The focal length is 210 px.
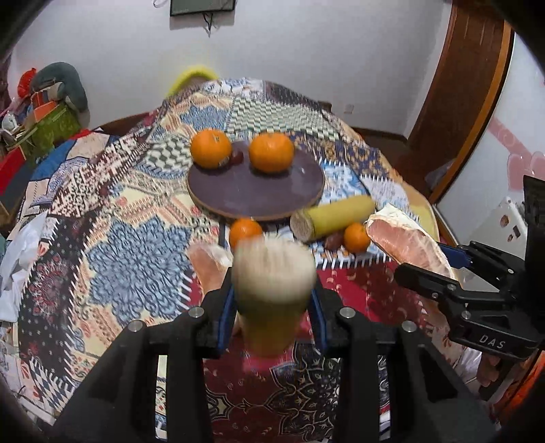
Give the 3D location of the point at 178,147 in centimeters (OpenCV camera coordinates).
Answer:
(-17.5, -13.4, 34.3)

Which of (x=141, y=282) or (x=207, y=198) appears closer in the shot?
(x=141, y=282)

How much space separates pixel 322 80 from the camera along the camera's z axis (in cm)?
133.4

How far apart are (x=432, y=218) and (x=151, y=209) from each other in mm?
519

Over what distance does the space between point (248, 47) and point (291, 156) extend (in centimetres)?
129.8

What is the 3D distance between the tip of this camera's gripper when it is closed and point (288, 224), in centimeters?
12.4

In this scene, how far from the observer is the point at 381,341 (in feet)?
0.20

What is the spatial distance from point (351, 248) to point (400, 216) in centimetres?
7.3

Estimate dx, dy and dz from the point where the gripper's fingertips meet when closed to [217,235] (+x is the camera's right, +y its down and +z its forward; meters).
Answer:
(-0.063, -0.017, 0.098)

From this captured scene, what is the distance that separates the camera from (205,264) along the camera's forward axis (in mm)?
188

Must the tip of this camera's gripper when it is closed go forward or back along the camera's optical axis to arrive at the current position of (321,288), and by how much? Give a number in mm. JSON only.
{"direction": "back", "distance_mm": 35}

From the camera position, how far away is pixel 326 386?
12.5cm

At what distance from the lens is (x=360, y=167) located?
14.78 inches

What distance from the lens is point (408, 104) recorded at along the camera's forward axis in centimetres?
158.9

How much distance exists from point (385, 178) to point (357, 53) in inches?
59.28

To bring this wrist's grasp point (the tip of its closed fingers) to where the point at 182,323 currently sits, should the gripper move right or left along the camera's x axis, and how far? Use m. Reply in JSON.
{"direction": "left", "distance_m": 0.035}

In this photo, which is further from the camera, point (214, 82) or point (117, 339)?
point (214, 82)

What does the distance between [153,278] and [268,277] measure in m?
0.15

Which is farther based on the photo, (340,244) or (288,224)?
(288,224)

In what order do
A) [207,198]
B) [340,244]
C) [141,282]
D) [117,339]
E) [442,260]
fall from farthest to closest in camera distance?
1. [207,198]
2. [340,244]
3. [141,282]
4. [442,260]
5. [117,339]

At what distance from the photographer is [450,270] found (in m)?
0.13

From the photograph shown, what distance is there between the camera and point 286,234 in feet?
0.78

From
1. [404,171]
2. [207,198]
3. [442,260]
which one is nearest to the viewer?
[442,260]

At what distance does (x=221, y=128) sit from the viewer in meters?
0.43

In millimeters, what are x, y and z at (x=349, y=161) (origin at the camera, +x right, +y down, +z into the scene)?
(150, -115, 383)

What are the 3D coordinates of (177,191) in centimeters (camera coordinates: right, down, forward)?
(-12.9, -3.8, 25.9)

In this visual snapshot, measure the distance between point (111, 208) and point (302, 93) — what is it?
62.87 inches
